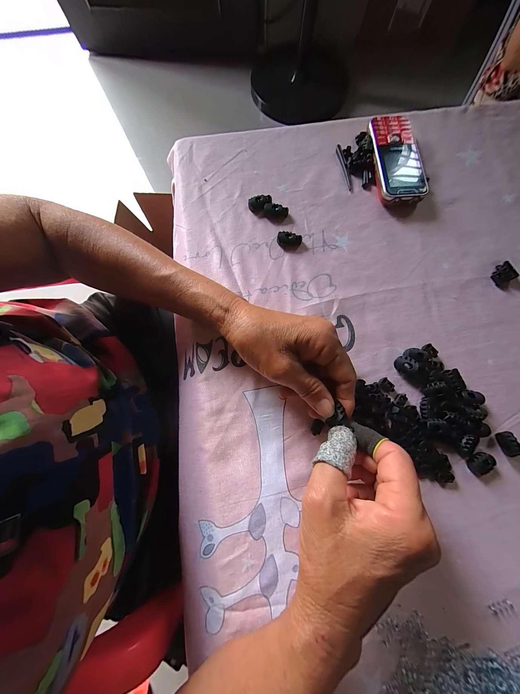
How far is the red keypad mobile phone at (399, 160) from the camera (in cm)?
29.3
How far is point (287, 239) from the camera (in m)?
0.268
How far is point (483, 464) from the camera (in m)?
0.217
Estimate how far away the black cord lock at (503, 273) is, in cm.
26.5
